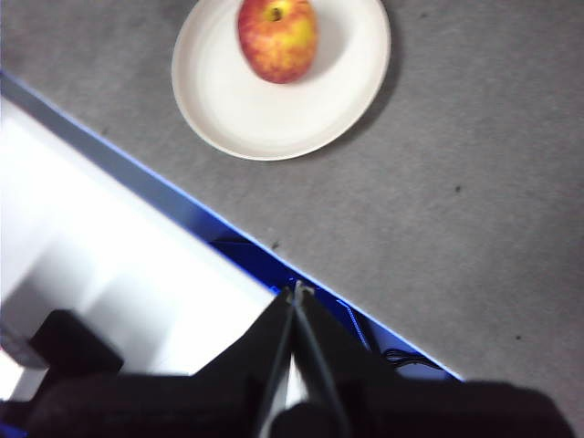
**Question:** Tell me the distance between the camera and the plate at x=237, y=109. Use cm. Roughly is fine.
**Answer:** 39 centimeters

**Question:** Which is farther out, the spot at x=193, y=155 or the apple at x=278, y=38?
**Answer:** the spot at x=193, y=155

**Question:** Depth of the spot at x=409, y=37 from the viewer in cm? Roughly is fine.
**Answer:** 38 centimeters

